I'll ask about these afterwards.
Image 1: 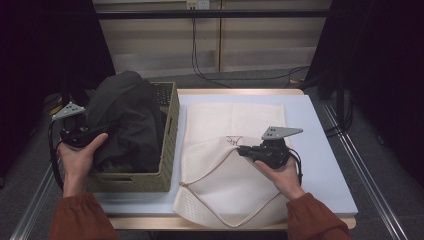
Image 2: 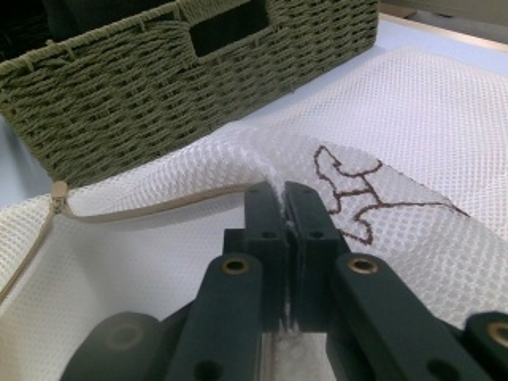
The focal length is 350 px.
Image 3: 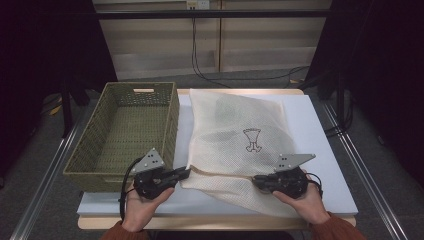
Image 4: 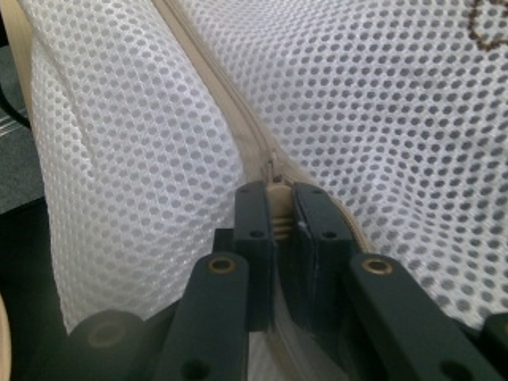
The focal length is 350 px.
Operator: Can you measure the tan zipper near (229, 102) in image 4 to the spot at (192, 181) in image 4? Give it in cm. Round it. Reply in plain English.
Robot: About 4 cm.
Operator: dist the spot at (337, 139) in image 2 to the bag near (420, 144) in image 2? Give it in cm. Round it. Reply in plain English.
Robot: roughly 7 cm
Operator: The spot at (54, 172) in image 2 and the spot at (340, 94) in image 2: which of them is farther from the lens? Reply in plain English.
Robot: I think the spot at (340, 94) in image 2.
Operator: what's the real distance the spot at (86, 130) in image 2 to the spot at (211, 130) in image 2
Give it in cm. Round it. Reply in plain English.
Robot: Best guess: 11 cm.
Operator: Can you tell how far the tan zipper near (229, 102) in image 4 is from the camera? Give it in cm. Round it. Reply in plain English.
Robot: 15 cm.
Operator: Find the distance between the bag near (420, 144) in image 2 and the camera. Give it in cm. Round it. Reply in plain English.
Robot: It's about 28 cm away.
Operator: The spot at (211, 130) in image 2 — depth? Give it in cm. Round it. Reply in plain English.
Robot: The camera is 34 cm from the spot at (211, 130) in image 2.
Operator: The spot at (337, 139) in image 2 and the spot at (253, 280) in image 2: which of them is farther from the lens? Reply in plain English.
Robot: The spot at (337, 139) in image 2 is further.
